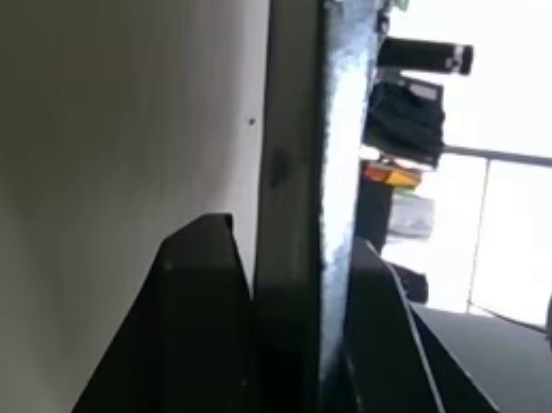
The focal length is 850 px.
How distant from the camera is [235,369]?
2.58 inches

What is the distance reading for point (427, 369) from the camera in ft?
0.225

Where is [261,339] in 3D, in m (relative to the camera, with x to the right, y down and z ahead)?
(-0.001, 0.011, 0.069)

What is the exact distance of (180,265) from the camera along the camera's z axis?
78 millimetres

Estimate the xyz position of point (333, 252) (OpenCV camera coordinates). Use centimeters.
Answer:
(0.4, 0.3, 6.5)

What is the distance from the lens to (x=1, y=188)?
100 mm

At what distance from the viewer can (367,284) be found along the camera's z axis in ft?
0.253

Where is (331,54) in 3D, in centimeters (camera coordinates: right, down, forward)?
(0.4, -1.1, 6.2)

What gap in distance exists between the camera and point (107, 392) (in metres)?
0.067

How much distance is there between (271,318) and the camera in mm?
68

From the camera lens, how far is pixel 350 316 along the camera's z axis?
0.073 metres

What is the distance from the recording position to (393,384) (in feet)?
0.217
